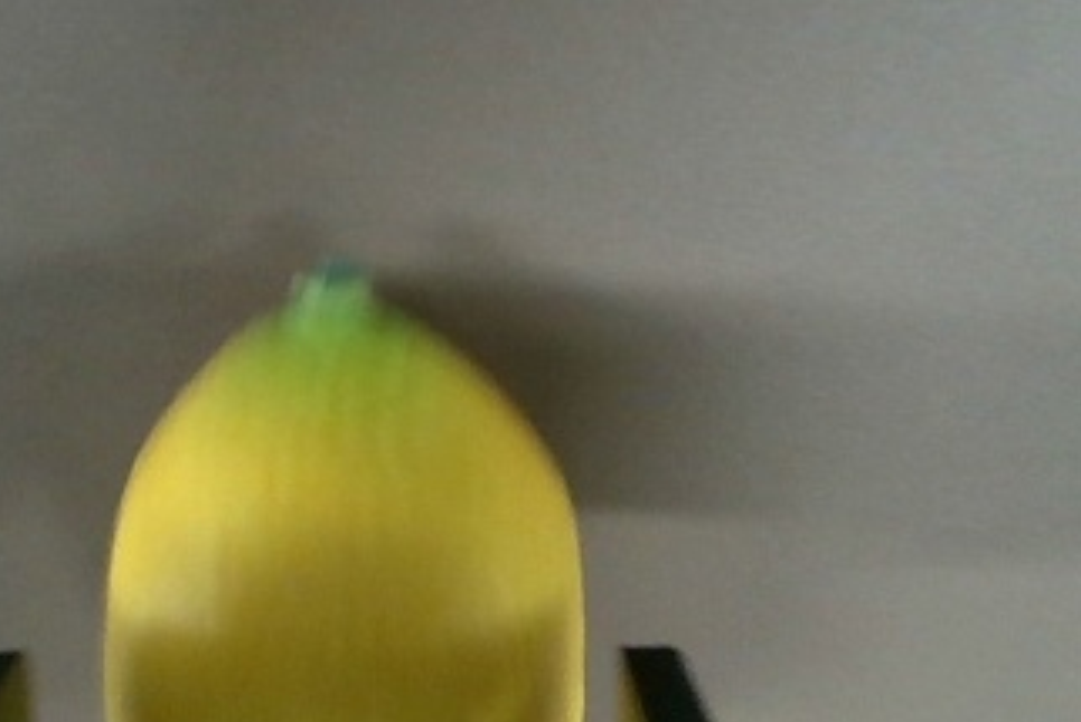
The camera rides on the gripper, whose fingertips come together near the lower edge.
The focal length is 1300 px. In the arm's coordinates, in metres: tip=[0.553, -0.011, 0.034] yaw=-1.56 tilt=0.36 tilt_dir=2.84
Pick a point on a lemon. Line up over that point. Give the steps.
Lemon: pixel (347, 555)
Where the gripper would land: (325, 689)
Gap right in the image ≈ 0.003 m
Gap up in the image ≈ 0.022 m
Image right, in the arm's axes = (cos(yaw), sin(yaw)) = (cos(-1.56), sin(-1.56)) = (0.011, -1.000)
Image up, in the arm's axes = (-sin(yaw), cos(yaw)) = (1.000, 0.011)
Move = gap right × image right + gap up × image up = 0.003 × (0.011, -1.000) + 0.022 × (1.000, 0.011) = (0.022, -0.003) m
Target = tip + move = (0.553, -0.011) + (0.022, -0.003) = (0.575, -0.014) m
Distance to move = √(0.022² + (-0.003)²) = 0.022 m
Lined up already (within 0.02 m)? 0.022 ≥ 0.02, so no
